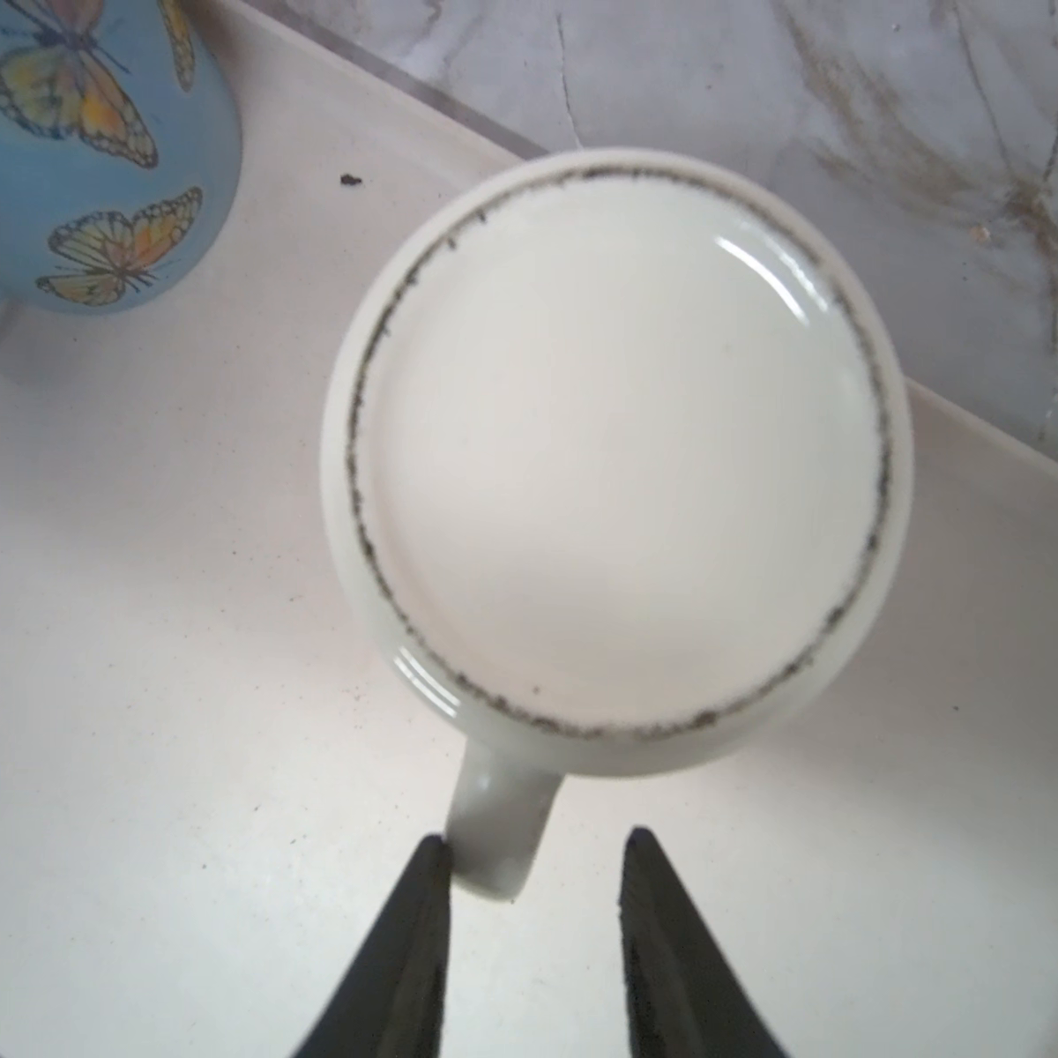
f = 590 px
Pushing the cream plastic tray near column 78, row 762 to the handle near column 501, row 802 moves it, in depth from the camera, closer
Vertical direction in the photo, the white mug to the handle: down.
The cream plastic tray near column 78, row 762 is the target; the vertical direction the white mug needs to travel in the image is down.
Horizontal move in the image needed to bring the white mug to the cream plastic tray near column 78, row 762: left.
